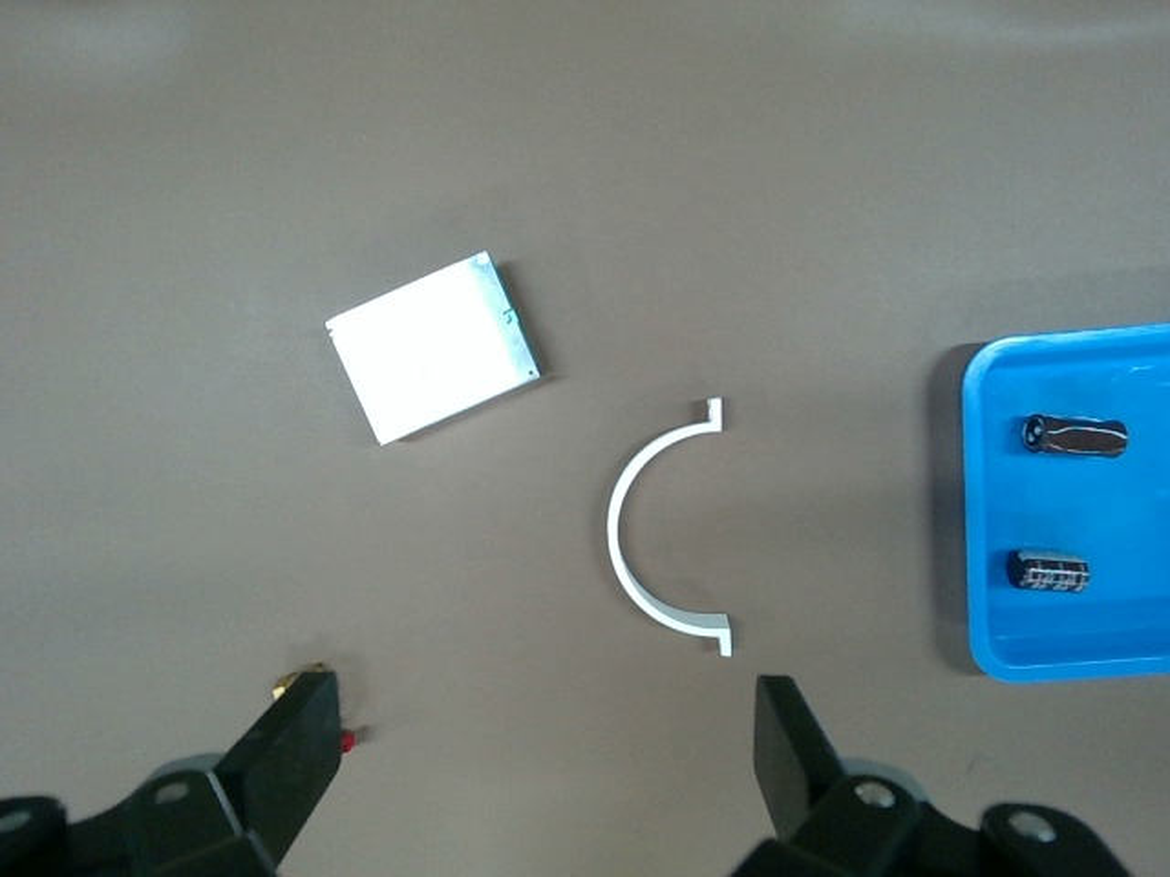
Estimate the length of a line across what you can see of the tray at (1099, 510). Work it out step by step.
Real size ~ 26.2 cm
Edges: (1065, 333), (1065, 678)
Size in the image = 678 - 333 = 345 px
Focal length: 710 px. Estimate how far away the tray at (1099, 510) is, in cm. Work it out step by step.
Distance = focal length * real size / size in the image = 710 * 26.2 / 345 = 53.9 cm
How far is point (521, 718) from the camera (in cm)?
58.2
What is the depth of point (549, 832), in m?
0.59
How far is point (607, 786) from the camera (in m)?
0.59
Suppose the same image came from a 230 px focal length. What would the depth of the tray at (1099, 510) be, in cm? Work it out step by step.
Distance = focal length * real size / size in the image = 230 * 26.2 / 345 = 17.5 cm
